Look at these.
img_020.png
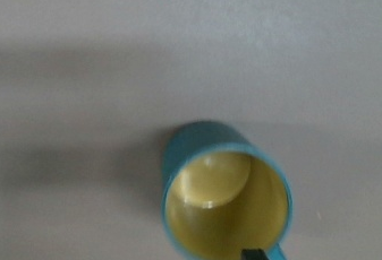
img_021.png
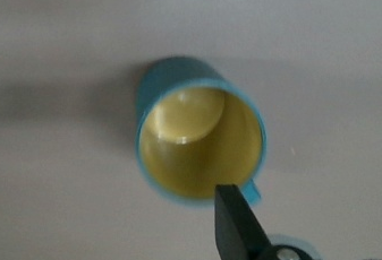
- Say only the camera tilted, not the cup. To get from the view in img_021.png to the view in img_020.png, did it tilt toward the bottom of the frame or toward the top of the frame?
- toward the top of the frame
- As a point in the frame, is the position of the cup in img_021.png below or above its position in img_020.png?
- above
